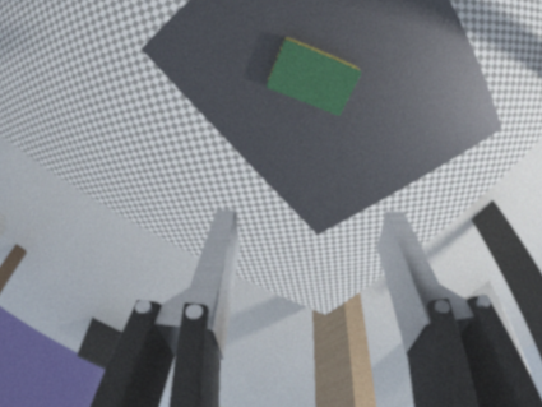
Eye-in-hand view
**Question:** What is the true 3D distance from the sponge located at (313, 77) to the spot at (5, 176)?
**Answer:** 223.5cm.

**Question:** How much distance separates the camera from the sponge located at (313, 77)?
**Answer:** 33.3cm.

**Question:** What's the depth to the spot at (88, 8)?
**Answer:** 30.6cm.

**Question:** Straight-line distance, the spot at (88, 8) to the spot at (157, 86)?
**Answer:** 15.2cm.

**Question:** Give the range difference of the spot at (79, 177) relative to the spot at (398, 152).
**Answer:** 6.6cm.

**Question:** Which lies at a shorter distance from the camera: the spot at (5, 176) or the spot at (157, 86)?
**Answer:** The spot at (157, 86).

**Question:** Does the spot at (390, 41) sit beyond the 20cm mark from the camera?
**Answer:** Yes.

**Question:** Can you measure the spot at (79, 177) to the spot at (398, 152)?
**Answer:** 52.1cm.

